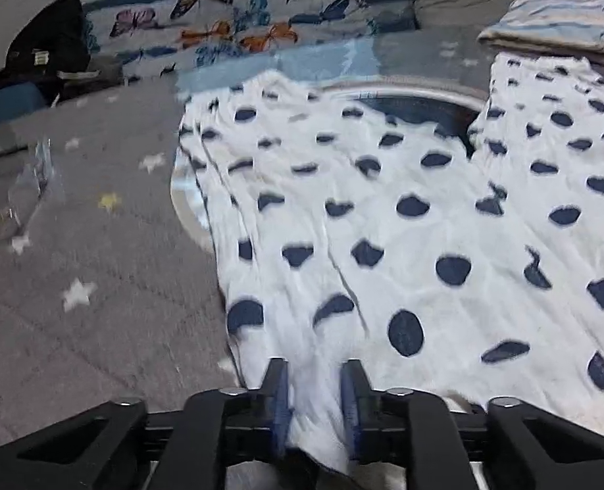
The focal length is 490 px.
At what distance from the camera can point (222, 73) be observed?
0.569m

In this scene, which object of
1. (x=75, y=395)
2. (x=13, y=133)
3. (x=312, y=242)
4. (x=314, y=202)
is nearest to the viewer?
(x=75, y=395)

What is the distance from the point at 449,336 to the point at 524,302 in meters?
0.041

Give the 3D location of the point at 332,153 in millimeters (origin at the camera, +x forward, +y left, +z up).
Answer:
(350, -22, 66)

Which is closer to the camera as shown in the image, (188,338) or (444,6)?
(188,338)

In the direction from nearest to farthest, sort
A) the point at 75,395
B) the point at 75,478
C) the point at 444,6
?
1. the point at 75,478
2. the point at 75,395
3. the point at 444,6

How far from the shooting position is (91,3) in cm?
171.7

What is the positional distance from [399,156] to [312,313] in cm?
16.5

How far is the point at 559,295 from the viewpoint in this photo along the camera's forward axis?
206 millimetres

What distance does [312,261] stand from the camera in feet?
0.803

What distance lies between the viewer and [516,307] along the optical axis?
0.202 metres

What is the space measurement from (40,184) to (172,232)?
0.174 meters

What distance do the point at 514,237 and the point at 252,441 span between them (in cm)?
19.6

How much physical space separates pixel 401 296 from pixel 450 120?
9.17 inches

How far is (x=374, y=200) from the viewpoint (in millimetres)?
289

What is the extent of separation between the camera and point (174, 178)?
0.355m

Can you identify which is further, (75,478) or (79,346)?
(79,346)

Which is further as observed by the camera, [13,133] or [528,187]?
[13,133]

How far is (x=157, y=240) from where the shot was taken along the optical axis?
0.291m

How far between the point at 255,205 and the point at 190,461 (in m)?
0.234

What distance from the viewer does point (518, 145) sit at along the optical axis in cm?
33.2

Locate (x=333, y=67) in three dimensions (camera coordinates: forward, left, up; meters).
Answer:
(0.543, -0.036, 0.206)

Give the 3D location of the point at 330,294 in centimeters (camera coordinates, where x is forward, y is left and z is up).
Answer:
(22.2, -1.3, -2.3)
